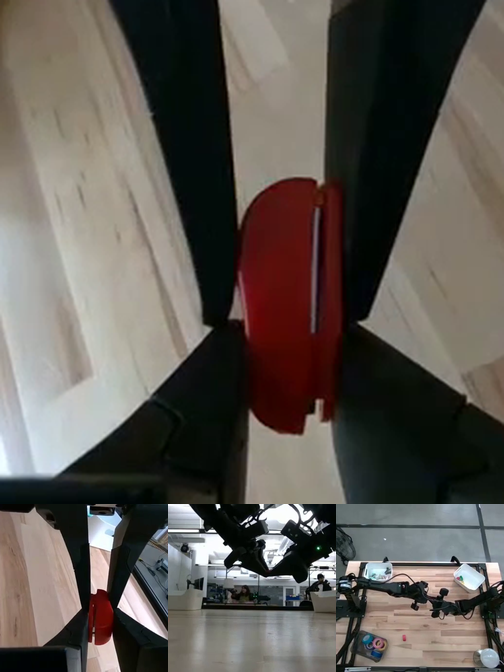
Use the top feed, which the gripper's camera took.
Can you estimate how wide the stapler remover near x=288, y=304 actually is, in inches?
0.6 inches.
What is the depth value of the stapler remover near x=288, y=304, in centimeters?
9.5 centimeters.
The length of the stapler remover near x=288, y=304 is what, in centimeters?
4.0 centimeters.
